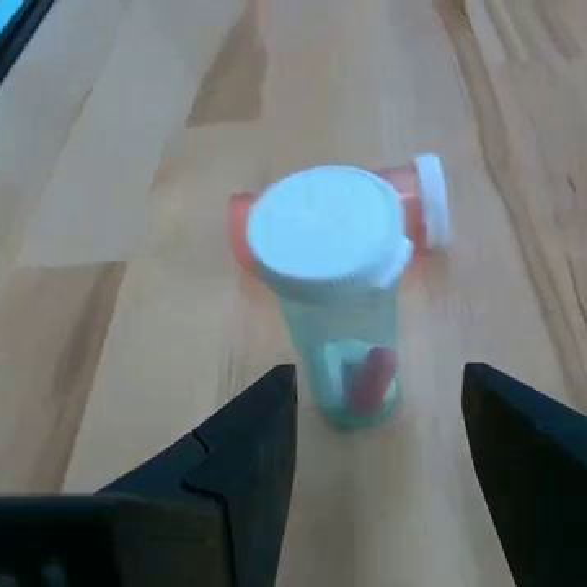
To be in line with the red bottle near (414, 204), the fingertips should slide 1 centimetre to the right.
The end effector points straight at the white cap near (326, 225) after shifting 1 centimetre to the left and 4 centimetres up.
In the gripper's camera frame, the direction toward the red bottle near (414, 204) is up.
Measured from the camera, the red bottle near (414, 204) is 15 centimetres away.
